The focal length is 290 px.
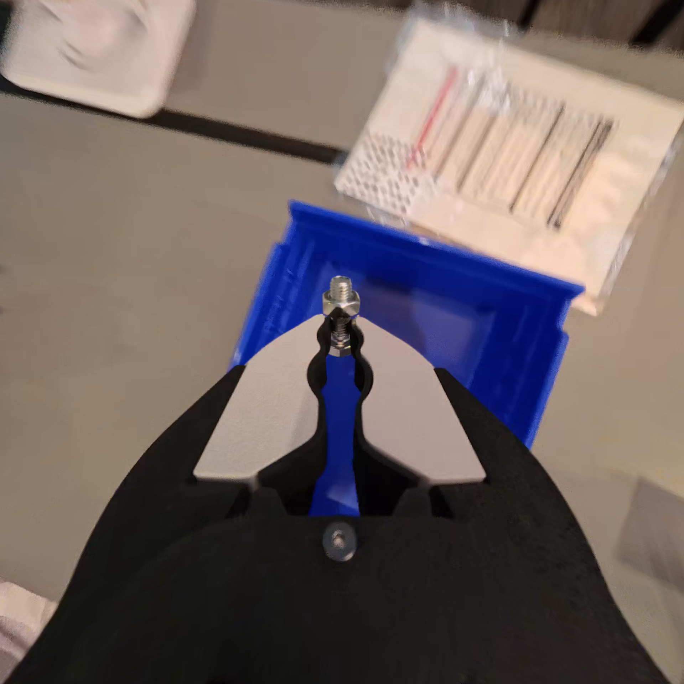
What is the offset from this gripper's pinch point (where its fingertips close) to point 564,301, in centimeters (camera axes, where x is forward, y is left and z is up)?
(5.5, -15.4, 1.8)

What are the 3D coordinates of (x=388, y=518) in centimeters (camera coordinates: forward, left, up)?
(5.2, -0.9, -3.2)

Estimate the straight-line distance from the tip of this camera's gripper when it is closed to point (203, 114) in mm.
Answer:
358

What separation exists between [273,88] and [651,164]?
1.305 ft

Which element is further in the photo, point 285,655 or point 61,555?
point 61,555

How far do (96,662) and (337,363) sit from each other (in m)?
0.271

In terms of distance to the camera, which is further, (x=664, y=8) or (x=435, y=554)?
(x=664, y=8)

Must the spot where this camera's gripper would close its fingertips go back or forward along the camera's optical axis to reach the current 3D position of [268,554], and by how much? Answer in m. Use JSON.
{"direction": "back", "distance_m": 0.096}

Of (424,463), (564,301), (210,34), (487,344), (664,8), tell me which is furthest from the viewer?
(664,8)

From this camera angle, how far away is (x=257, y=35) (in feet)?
1.087

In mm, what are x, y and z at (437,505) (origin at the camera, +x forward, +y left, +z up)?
(60, -20, -34)

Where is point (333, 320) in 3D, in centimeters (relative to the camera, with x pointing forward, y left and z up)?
(12.7, 0.4, 0.9)

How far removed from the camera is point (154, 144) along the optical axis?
0.341 metres

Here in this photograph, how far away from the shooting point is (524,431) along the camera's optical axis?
0.193m

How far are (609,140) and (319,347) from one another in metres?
0.381

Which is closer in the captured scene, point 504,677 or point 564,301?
point 504,677

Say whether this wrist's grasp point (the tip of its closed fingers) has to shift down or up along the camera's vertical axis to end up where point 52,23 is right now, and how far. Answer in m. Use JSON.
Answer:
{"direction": "up", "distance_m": 0.388}

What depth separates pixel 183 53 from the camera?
341 millimetres

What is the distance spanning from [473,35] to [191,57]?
12.56 inches

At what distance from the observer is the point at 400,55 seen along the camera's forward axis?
1.020ft

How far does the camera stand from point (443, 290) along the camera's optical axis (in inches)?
10.76

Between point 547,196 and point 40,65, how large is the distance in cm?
61.9

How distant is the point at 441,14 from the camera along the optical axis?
1.007ft

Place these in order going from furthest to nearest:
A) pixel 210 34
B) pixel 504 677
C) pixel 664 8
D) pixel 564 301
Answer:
pixel 664 8 > pixel 210 34 > pixel 564 301 > pixel 504 677

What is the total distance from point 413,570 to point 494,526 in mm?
20

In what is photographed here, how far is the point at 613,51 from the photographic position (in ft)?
0.939

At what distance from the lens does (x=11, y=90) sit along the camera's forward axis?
0.366 meters
